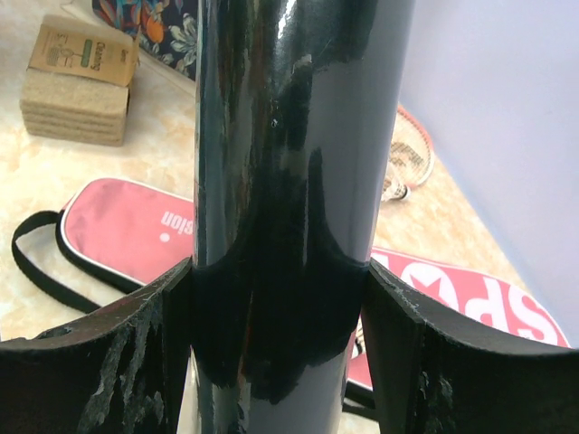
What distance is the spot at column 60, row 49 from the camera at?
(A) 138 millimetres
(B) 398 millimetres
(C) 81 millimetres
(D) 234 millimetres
(B) 398 millimetres
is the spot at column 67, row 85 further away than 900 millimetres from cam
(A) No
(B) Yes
(A) No
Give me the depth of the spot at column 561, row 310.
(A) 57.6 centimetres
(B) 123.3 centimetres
(A) 57.6 centimetres
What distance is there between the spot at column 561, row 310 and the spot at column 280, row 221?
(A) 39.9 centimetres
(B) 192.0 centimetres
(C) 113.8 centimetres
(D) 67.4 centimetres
(D) 67.4 centimetres
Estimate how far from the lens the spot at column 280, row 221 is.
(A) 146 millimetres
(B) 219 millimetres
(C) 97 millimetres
(C) 97 millimetres
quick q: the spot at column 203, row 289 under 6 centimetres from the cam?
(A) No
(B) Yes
(A) No
